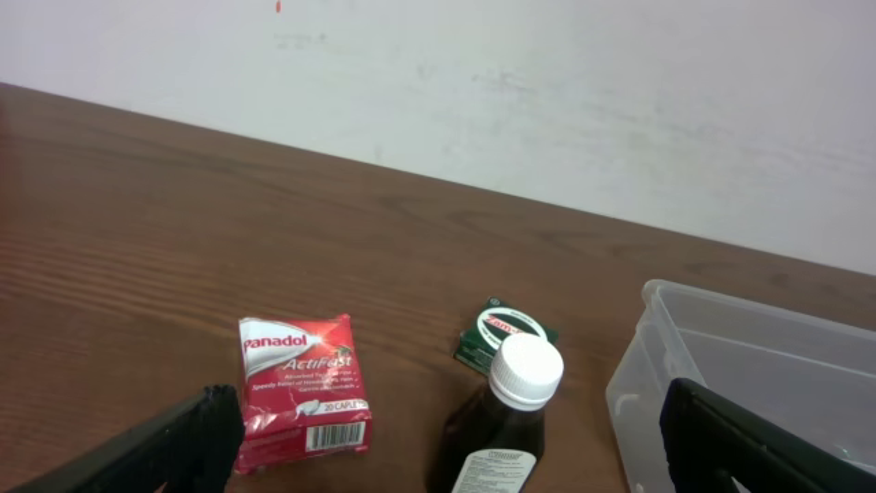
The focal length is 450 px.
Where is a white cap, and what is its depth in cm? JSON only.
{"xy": [527, 362], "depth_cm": 19.5}
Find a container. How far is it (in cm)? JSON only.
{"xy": [786, 362], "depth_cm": 32.2}
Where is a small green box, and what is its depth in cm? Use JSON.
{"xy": [500, 321], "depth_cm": 34.8}
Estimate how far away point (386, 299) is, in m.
0.381
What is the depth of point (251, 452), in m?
0.230
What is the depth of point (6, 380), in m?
0.247
